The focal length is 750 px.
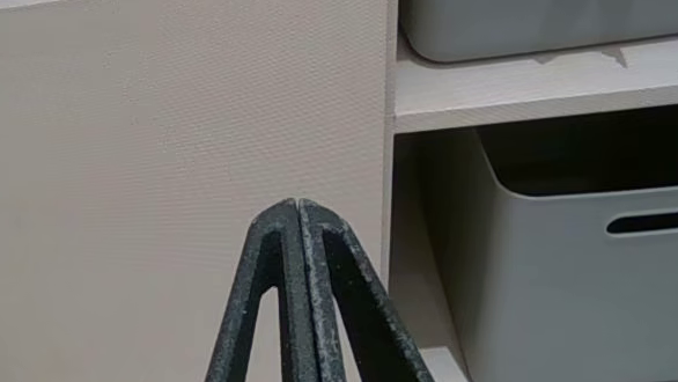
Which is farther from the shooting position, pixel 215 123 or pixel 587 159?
pixel 587 159

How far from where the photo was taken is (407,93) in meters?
0.555

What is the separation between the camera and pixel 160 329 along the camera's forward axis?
624 mm

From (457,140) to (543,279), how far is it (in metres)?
0.149

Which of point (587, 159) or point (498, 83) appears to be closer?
point (498, 83)

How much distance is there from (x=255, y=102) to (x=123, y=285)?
0.644 feet

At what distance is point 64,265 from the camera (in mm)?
559

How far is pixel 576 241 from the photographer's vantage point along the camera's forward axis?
0.667m

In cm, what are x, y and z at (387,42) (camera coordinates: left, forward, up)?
(-2.6, 48.2, 9.0)

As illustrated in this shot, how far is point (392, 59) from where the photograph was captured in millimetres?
493

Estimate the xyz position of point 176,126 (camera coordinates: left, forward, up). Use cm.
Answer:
(10.8, 49.2, 4.2)

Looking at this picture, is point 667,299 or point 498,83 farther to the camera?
point 667,299

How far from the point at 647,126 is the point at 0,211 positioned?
26.37 inches

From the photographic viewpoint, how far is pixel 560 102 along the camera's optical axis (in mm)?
556

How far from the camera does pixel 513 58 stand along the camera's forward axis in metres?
0.583

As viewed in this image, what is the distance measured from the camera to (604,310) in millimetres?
738

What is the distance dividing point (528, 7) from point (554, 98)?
0.211ft

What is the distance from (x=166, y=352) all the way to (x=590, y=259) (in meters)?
0.374

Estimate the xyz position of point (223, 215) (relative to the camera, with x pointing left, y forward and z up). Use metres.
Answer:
(0.086, 0.550, -0.018)

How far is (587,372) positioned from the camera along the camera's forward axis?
31.91 inches

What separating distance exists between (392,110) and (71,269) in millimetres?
268
